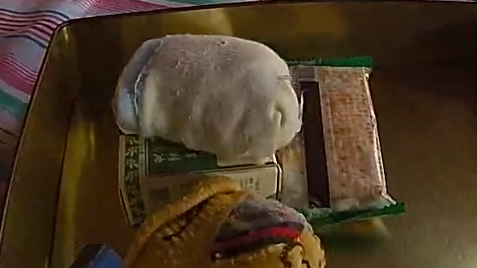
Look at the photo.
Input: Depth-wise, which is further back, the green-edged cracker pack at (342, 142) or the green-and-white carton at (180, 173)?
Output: The green-edged cracker pack.
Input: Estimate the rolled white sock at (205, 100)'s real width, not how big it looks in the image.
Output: Roughly 5.1 cm.
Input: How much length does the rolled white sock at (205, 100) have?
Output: Roughly 7.8 cm.
